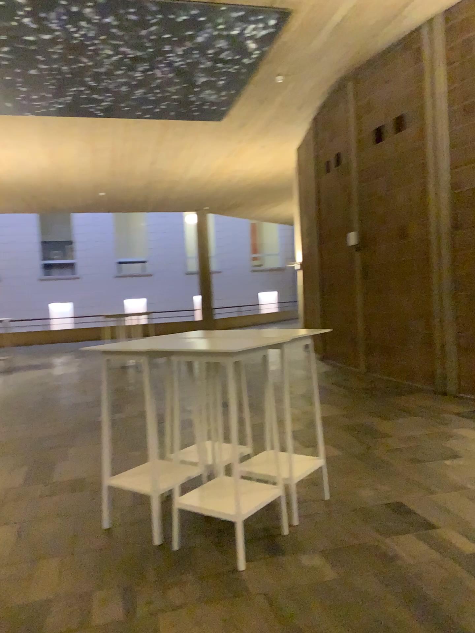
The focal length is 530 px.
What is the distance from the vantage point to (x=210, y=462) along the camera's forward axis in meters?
3.67

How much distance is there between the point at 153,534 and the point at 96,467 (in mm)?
1455

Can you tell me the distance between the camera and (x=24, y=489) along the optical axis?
4109 mm

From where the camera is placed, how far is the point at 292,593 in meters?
2.53

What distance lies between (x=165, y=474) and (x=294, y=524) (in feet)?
2.84

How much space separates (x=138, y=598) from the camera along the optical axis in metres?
2.56

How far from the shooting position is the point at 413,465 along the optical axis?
13.7 ft

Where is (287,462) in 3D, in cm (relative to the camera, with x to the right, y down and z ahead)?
(33, 101, 346)

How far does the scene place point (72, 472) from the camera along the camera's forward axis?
438 centimetres

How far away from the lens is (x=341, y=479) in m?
4.00

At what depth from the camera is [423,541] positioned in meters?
2.95

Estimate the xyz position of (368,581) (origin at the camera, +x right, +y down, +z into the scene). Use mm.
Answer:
(652, 1340, 2594)

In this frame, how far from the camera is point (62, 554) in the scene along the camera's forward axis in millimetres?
3057

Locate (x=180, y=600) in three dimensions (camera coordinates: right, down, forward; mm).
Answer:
(-268, 1400, 2525)
